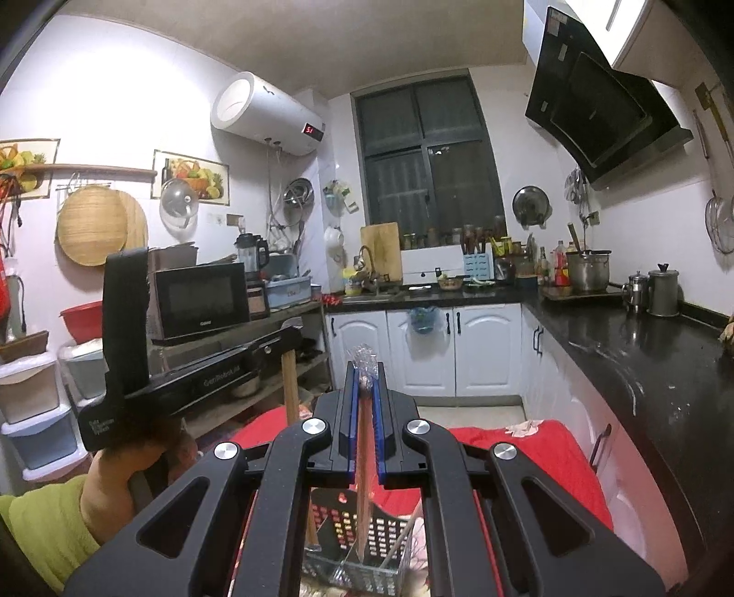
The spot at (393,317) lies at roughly 172 cm from the camera.
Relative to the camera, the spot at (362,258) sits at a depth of 197 cm.
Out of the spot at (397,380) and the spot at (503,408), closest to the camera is the spot at (503,408).
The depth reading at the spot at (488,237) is 193 cm.
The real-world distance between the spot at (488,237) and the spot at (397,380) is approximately 123 cm.
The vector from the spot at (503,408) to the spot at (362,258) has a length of 138 cm.
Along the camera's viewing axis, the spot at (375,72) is 188 cm out.
